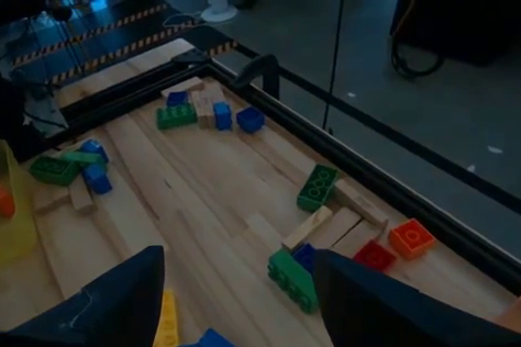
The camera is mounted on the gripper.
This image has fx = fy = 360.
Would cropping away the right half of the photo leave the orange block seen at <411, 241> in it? No.
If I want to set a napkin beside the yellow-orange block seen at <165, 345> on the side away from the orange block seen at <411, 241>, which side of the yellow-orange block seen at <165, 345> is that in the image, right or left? Left.
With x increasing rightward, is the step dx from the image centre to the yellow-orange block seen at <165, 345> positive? No.
